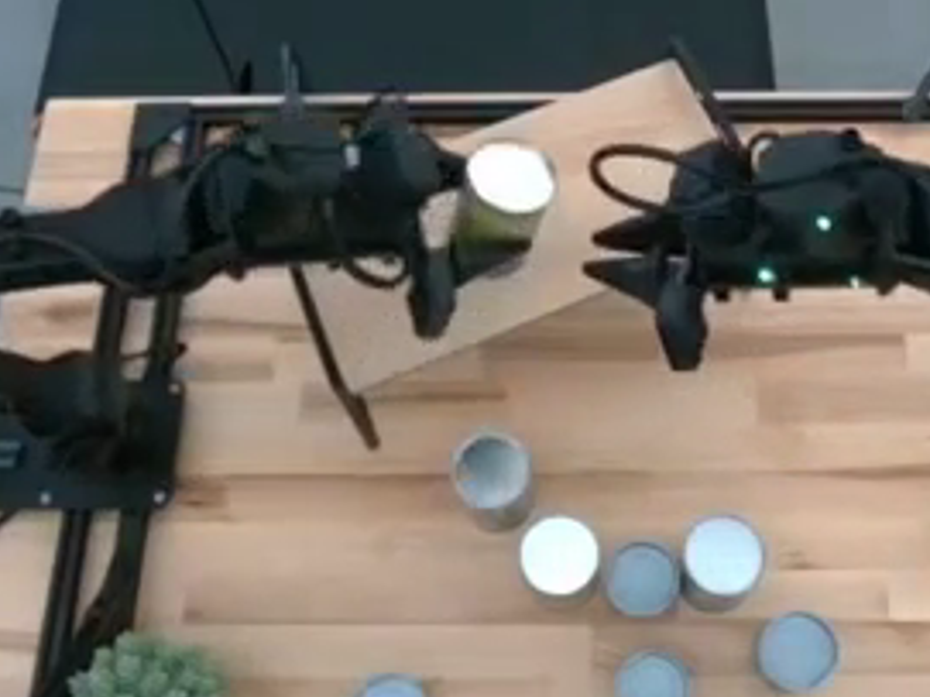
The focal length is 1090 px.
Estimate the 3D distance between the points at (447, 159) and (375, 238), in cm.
9.2
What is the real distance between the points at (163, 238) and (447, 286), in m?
0.19
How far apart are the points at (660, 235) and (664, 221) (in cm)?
1.4
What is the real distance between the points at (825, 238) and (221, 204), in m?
0.39
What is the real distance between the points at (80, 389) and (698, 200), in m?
0.54
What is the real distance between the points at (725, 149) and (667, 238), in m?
0.10
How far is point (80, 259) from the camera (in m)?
0.71
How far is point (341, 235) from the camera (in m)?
0.77
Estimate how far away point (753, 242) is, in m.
0.72
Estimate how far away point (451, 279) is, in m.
0.76
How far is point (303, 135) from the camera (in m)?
0.70
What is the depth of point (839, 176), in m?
0.65
